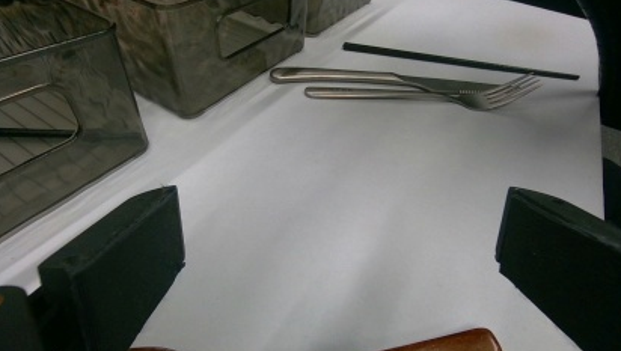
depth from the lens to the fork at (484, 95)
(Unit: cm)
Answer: 27.7
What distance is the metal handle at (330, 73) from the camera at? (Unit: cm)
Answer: 28.2
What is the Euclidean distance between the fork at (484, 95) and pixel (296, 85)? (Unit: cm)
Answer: 16.0
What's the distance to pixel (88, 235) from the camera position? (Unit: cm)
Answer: 6.5
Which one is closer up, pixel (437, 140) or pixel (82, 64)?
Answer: pixel (82, 64)
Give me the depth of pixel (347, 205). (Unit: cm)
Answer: 19.4
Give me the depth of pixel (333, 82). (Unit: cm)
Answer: 28.3
